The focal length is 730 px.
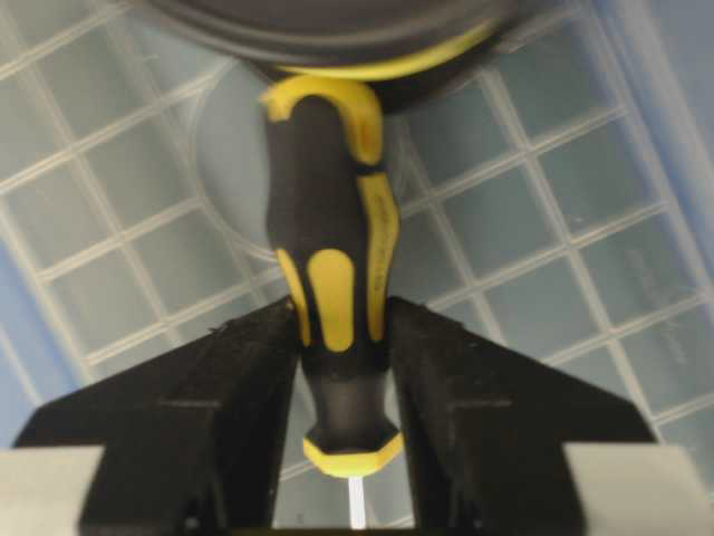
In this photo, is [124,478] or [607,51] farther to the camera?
[607,51]

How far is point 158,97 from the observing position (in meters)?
0.19

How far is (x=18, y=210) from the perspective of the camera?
7.80 inches

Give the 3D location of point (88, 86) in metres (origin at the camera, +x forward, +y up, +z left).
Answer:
(0.189, 0.050, 0.069)

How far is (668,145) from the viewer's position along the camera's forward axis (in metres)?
0.17

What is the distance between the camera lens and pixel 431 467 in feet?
0.38

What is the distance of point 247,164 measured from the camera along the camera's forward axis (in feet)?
0.61

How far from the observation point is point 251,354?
0.11 m

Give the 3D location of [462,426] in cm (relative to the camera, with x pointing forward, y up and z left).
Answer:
(8.2, -1.7, -1.2)

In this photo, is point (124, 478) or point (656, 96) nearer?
point (124, 478)

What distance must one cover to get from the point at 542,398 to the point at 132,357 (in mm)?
142

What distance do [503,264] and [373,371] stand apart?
0.06 meters

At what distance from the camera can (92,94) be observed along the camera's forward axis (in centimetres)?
18.9

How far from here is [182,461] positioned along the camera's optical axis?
7.8 centimetres

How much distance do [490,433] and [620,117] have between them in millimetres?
120

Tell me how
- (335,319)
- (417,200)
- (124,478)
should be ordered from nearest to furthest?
(124,478), (335,319), (417,200)

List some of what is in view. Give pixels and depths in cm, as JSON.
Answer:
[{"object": "screwdriver", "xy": [333, 269], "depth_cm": 12.9}]

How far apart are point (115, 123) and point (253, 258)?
0.165 ft
